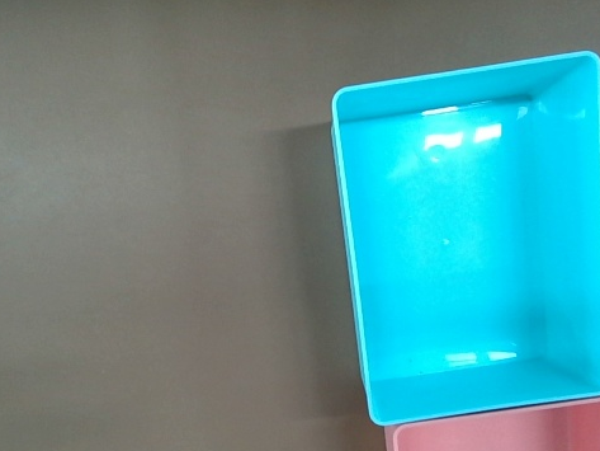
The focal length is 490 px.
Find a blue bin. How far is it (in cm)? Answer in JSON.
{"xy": [471, 170], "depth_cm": 54.3}
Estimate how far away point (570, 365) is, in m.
0.525
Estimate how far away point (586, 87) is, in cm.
44.1
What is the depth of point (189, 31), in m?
0.520
